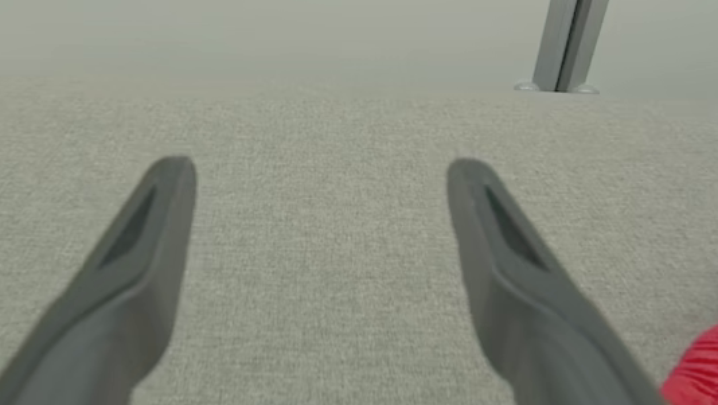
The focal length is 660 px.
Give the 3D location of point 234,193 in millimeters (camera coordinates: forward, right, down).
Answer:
(330, -62, -6)

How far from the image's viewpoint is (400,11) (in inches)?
28.77

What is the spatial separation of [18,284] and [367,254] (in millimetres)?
146

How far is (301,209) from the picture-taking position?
0.320 meters

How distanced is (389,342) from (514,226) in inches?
6.85

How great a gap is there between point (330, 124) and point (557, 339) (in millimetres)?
335

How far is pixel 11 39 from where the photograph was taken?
0.753m

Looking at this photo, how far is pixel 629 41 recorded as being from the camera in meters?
0.760

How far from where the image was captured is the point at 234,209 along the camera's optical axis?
31.8cm

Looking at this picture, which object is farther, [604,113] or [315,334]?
[604,113]

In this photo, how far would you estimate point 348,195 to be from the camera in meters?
0.332

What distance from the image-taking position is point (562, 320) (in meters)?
0.075

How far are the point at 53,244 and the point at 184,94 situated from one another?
0.166m

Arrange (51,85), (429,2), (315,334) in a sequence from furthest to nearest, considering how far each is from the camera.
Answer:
1. (429,2)
2. (51,85)
3. (315,334)

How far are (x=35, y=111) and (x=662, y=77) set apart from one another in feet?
2.262

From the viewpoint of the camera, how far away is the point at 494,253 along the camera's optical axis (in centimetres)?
8.4

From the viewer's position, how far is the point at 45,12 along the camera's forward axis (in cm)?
73.4

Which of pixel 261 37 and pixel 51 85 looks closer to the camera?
pixel 51 85

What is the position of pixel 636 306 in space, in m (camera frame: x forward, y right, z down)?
(0.278, 0.113, 0.041)

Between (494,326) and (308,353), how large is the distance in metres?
0.174

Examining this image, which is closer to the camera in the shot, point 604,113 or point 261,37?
point 604,113

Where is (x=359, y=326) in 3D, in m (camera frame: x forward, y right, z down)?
(0.262, 0.000, 0.047)

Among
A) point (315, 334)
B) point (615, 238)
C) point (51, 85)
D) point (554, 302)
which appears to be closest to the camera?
point (554, 302)
